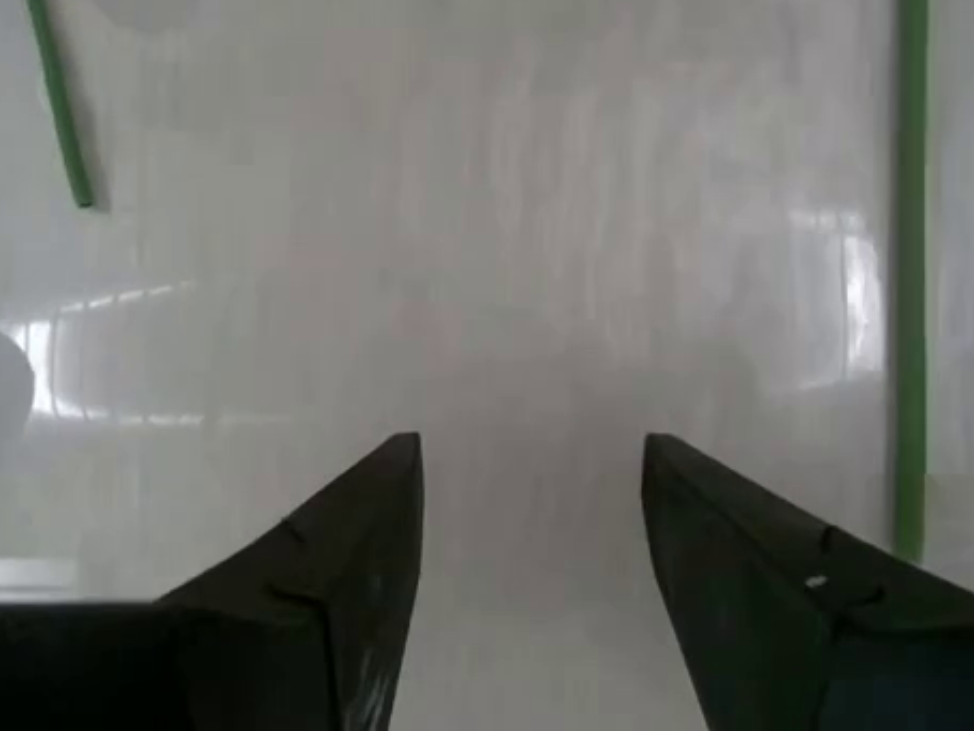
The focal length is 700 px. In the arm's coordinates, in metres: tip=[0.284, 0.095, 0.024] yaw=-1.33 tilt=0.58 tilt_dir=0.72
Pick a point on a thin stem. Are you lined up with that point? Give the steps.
Thin stem: pixel (908, 260)
Where the gripper would land: (567, 463)
Offset right in the image ≈ 0.064 m
Offset up in the image ≈ 0.037 m
Image right, in the arm's axes = (cos(yaw), sin(yaw)) = (cos(-1.33), sin(-1.33)) = (0.238, -0.971)
Image up, in the arm's axes = (-sin(yaw), cos(yaw)) = (0.971, 0.238)
Move = offset right × image right + offset up × image up = 0.064 × (0.238, -0.971) + 0.037 × (0.971, 0.238) = (0.051, -0.053) m
Target = tip + move = (0.284, 0.095) + (0.051, -0.053) = (0.335, 0.042) m
Length of the move = √(0.051² + (-0.053)²) = 0.074 m
Lined up (within 0.02 m)? 0.074 ≥ 0.02, so no
